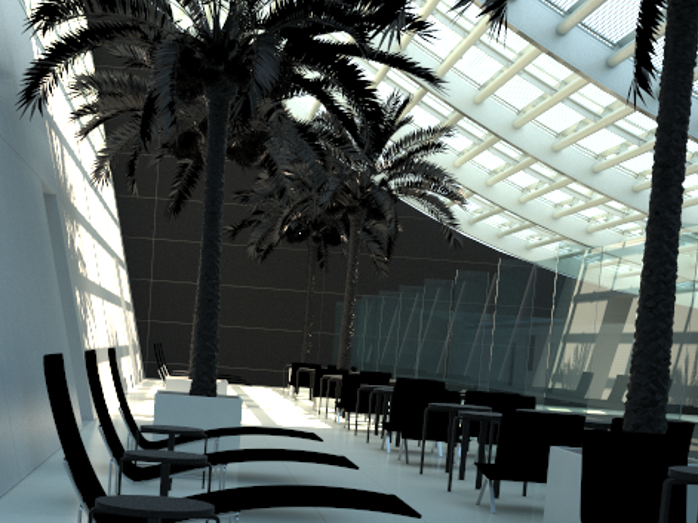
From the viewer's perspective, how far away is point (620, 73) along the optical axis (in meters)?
22.0

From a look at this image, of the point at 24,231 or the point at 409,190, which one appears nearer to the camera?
the point at 24,231

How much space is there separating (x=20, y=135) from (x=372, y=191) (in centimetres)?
1335

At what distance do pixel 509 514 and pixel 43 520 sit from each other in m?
4.17

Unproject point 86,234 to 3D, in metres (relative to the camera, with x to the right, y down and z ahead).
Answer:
(-4.81, -0.49, 23.88)

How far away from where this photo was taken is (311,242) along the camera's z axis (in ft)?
121

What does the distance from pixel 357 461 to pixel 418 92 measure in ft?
52.8

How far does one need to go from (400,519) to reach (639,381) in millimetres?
2066

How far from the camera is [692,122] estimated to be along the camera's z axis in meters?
22.1

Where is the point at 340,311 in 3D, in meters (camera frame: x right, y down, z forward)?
(-0.26, 1.46, 37.60)

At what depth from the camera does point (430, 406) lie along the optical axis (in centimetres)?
1396

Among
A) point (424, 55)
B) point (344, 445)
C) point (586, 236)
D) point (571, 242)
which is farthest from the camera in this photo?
point (571, 242)

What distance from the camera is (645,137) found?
25.8m

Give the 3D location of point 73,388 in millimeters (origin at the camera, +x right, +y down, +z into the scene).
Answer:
(-3535, 1608, 16405)

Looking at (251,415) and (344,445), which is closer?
(344,445)

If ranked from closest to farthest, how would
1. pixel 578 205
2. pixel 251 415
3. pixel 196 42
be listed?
pixel 196 42 → pixel 251 415 → pixel 578 205

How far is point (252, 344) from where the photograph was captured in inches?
1565

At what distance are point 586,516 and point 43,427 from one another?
20.7ft

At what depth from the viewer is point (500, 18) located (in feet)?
28.4

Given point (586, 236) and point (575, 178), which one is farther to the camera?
point (586, 236)

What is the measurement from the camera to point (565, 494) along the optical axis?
9.64 meters

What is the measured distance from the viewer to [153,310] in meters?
39.5

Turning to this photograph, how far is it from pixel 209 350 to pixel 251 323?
24753 mm
